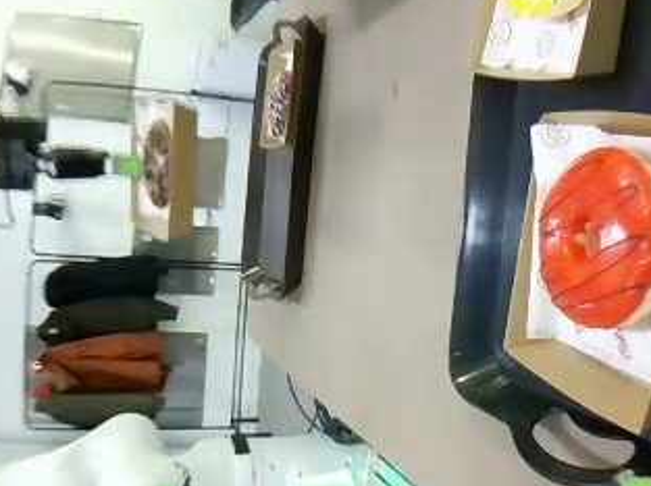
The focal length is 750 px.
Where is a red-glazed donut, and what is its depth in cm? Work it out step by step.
Position in the image: (608, 225)
Opposite edges: (610, 148), (610, 327)
Size in the image = 327 - 148 = 179 px
True size ≈ 9.1 cm
Distance = focal length × true size / size in the image = 750 × 9.1 / 179 = 38.1 cm
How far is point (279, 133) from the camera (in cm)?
102.2
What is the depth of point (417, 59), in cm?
68.4
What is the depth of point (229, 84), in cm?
428.4
